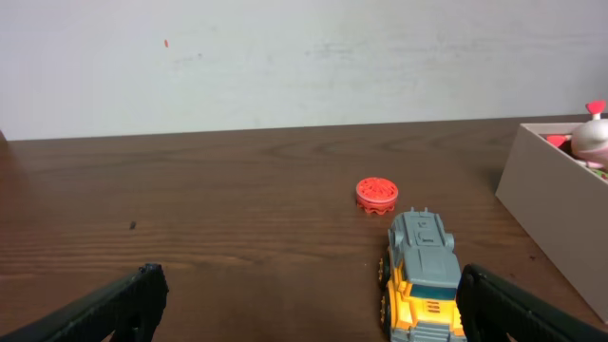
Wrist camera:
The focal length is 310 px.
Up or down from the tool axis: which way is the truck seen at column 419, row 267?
Down.
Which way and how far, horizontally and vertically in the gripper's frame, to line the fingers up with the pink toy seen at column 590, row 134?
29.7 centimeters right, 3.4 centimeters down.
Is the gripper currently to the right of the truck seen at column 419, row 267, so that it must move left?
No.
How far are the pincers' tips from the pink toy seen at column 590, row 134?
38.0 centimeters.
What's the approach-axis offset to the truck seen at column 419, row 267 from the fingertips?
10.1 centimeters.
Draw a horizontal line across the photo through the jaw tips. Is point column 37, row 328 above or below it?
Below.
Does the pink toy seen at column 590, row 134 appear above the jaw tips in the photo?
Yes.
